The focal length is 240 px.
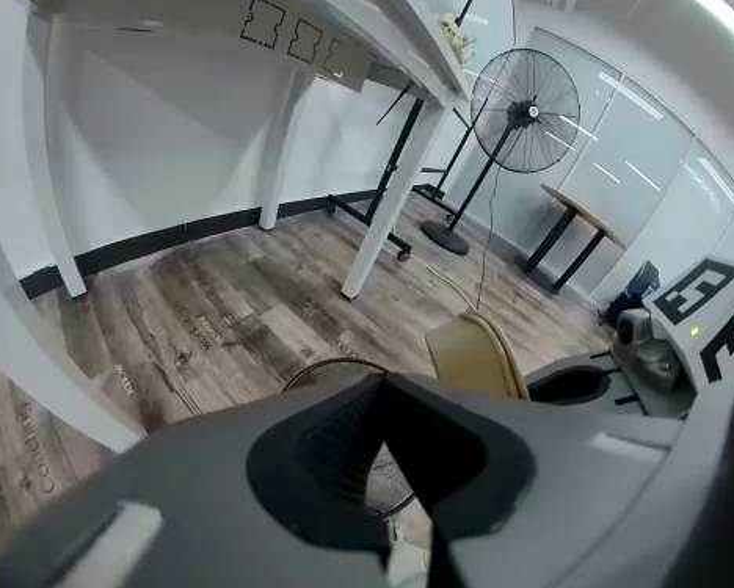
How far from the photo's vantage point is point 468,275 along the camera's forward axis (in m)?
1.44

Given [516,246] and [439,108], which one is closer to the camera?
[439,108]

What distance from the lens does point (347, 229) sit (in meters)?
1.26

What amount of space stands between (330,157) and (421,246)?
0.78m

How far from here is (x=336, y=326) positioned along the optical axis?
78.0 centimetres

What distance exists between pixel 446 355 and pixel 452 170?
119.40 inches

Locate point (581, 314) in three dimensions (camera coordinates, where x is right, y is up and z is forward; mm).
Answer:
(2103, -274, 1851)

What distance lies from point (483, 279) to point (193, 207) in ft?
5.27

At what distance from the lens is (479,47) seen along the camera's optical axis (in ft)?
3.41

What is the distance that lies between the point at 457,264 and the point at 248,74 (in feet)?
4.79

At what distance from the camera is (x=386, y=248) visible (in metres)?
1.27

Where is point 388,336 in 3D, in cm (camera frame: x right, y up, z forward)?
(7.3, -15.0, 83.4)

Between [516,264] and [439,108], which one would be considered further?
[516,264]

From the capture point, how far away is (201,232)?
0.78m

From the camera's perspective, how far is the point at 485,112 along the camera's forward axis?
1170 mm

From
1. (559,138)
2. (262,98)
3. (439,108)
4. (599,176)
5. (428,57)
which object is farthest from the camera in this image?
(599,176)

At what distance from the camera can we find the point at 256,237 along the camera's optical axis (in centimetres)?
93.4

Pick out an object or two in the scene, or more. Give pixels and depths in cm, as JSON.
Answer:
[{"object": "fan", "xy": [524, 115], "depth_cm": 103.9}]
